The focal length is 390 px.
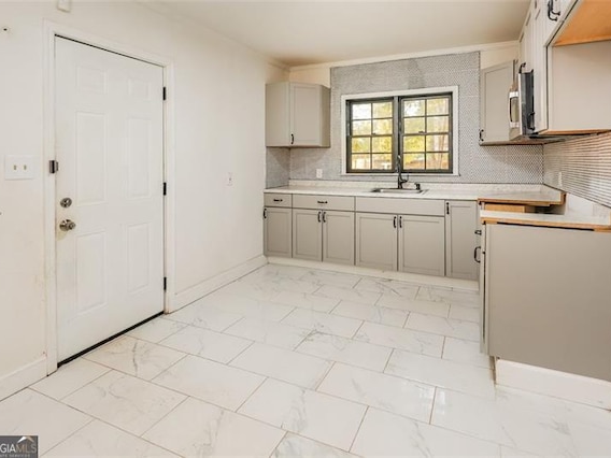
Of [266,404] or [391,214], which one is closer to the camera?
[266,404]

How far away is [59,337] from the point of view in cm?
244

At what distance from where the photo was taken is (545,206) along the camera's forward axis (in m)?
3.34

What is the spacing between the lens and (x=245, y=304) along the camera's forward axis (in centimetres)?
348

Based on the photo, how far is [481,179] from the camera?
4254 millimetres

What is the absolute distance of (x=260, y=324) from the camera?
3051 millimetres

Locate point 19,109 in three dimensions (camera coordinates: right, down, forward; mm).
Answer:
(-1530, -643, 2137)

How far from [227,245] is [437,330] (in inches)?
87.6

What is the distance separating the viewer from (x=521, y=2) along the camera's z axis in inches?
119

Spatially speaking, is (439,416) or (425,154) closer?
(439,416)

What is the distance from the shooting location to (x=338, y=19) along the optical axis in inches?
135

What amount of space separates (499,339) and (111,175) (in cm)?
268

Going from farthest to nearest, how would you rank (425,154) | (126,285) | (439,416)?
(425,154)
(126,285)
(439,416)

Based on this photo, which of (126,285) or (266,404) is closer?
(266,404)

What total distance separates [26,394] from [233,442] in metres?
1.25

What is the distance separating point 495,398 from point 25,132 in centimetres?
289

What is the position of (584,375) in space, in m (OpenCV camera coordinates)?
(1.42, 0.75, 1.95)

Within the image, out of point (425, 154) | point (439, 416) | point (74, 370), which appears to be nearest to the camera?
point (439, 416)

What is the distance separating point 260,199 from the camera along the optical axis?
469 centimetres

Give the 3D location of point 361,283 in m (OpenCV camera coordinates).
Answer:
(0.59, 0.57, 4.09)

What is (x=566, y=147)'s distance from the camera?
9.64 ft

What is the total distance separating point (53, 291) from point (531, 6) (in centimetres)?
356

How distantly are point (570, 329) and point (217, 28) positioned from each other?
3594 millimetres
